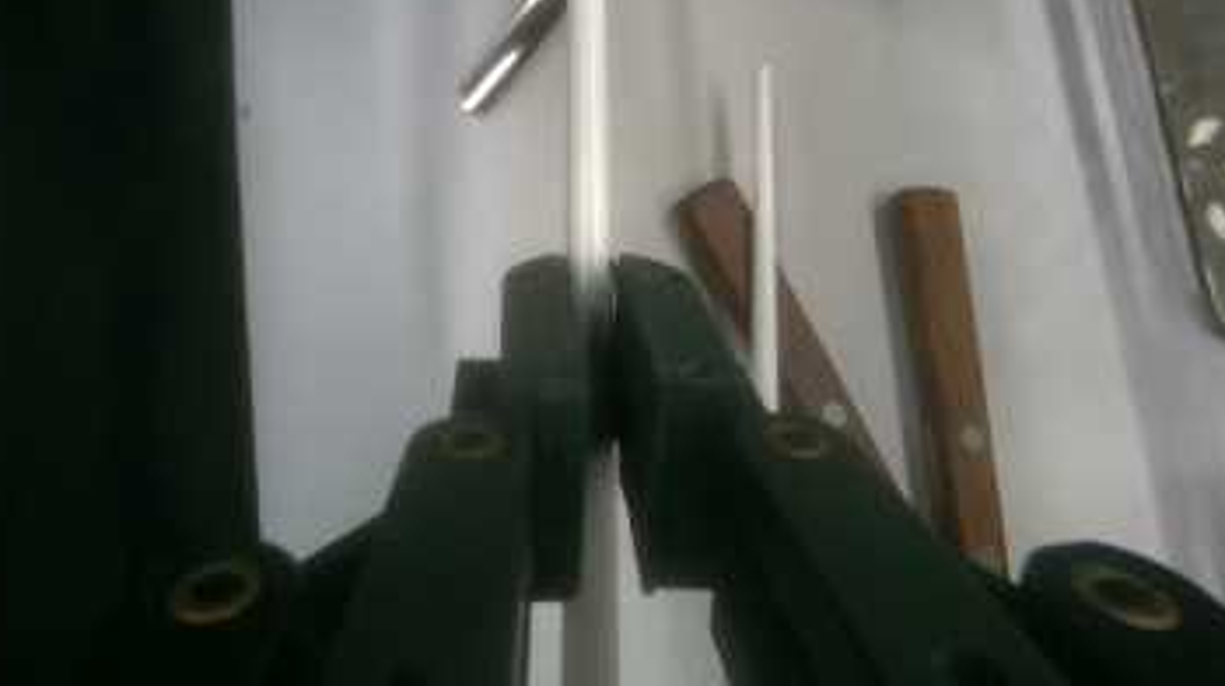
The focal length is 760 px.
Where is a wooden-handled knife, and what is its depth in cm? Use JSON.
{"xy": [925, 208], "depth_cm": 18.7}
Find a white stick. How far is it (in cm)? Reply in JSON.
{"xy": [764, 201], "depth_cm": 17.9}
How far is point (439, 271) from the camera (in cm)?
18.3
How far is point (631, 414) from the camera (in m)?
0.085
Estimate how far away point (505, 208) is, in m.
0.187
